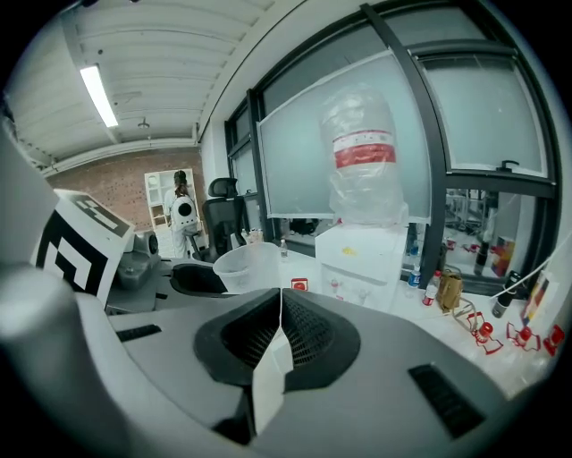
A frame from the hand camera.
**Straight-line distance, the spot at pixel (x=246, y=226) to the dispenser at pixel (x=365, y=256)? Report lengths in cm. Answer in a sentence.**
A string stretched from the spot at pixel (x=246, y=226) to the dispenser at pixel (x=365, y=256) would measure 234.2 centimeters.

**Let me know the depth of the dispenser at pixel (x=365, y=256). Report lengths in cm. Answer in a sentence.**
Looking through the camera, the dispenser at pixel (x=365, y=256) is about 36.1 centimeters away.

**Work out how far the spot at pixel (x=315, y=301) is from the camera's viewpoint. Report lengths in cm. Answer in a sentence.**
In this image, the depth of the spot at pixel (x=315, y=301) is roughly 6.6 centimeters.

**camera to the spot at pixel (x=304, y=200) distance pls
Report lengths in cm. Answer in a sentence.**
From the lens, the spot at pixel (x=304, y=200) is about 130.3 centimeters away.

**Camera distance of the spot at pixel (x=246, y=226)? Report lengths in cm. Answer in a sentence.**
In this image, the depth of the spot at pixel (x=246, y=226) is roughly 249.5 centimeters.

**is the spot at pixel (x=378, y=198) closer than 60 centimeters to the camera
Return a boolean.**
true

